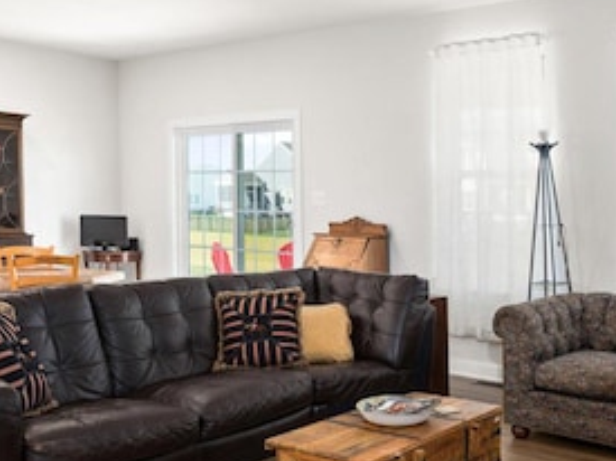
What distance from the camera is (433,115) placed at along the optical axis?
18.6 feet

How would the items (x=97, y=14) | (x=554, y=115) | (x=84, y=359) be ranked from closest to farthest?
1. (x=84, y=359)
2. (x=554, y=115)
3. (x=97, y=14)

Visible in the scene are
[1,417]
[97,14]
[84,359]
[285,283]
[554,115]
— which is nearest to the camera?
[1,417]

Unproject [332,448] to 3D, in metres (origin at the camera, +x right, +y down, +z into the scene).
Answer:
(0.09, 0.73, 2.55)

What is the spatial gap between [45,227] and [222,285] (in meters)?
4.30

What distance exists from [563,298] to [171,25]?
4.03 meters

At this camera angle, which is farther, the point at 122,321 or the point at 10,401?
the point at 122,321

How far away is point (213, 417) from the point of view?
3171mm

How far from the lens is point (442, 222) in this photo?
5598 millimetres

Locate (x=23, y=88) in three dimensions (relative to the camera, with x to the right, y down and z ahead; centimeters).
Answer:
(-262, -133, 760)

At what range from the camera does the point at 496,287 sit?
17.4ft

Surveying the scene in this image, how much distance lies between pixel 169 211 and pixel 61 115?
1385 mm

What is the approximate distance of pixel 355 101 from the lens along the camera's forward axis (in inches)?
244

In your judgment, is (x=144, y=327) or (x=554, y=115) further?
(x=554, y=115)

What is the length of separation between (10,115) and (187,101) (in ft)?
5.07

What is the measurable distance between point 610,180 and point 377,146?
6.32 feet

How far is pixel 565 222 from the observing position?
16.4 feet

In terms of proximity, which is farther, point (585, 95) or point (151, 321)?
point (585, 95)

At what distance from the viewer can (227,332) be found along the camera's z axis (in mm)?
3828

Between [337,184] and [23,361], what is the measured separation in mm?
3638

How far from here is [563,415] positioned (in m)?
3.80

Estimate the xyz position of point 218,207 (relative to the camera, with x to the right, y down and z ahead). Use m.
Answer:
(-0.83, -0.22, 7.50)

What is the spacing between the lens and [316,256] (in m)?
6.26
